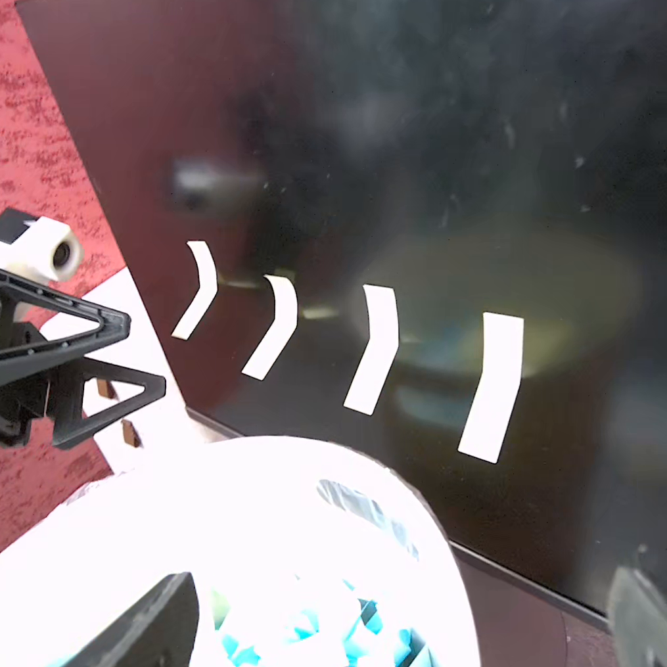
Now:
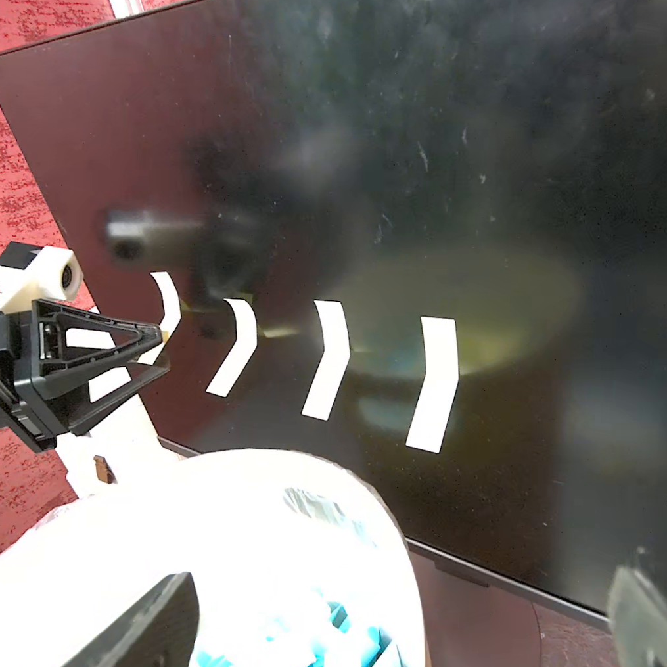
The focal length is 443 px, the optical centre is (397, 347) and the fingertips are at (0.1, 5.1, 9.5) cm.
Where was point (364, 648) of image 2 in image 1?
[395, 651]
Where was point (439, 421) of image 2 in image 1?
[499, 430]
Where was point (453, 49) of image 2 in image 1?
[563, 5]
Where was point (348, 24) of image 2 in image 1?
out of view
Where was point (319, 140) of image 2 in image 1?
[385, 106]
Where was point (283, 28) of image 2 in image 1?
out of view
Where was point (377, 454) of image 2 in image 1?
[417, 450]
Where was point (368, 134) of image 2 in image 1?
[446, 101]
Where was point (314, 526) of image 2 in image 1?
[348, 522]
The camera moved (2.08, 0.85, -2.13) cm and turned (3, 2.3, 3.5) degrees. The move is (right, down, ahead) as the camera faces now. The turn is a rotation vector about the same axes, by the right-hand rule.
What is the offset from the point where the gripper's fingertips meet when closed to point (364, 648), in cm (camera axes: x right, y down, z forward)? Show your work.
Same point in image 1: (395, 651)
Lens distortion: small
With the camera's turn undone = (395, 651) rotated by (-3, -2.3, -3.5) degrees = (397, 687)
Disparity in y = 687 - 648 = 39 px
Pixels from centre = 687 - 347 = 340 px
Depth = (focal length * move down - pixels from centre * move ahead) / disparity = (443 * 0.85 - 340 * (-2.13)) / 39 = (376.55 - (-724.2)) / 39 = 1100.75 / 39 = 28.2 cm
Right of the camera ≈ -2.1 cm
Down from the camera ≈ 17.9 cm
Offset = (right, down, depth) - fingertips = (-2.1, 17.9, 28.2) - (0.1, 5.1, 9.5) = (-2.2, 12.8, 18.7) cm
Between the fingers? no
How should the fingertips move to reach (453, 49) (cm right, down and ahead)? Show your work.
Same point in image 1: (563, 5)
Lens distortion: small
With the camera's turn undone = (563, 5) rotated by (-3, -2.3, -3.5) degrees = (518, 36)
Disparity in x = 518 - 453 = 65 px
Pixels from centre = 518 - 397 = 121 px
Depth = (focal length * move right - pixels from centre * move ahead) / disparity = (443 * 2.08 - 121 * (-2.13)) / 65 = (921.44 - (-257.73)) / 65 = 1179.17 / 65 = 18.1 cm
Right of the camera ≈ 2.3 cm
Down from the camera ≈ -11.3 cm
Offset = (right, down, depth) - fingertips = (2.3, -11.3, 18.1) - (0.1, 5.1, 9.5) = (2.2, -16.4, 8.6) cm
Between the fingers? no
